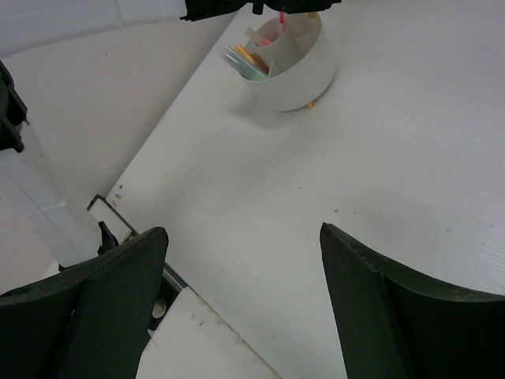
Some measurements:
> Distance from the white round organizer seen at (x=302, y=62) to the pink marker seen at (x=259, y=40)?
Roughly 3.2 inches
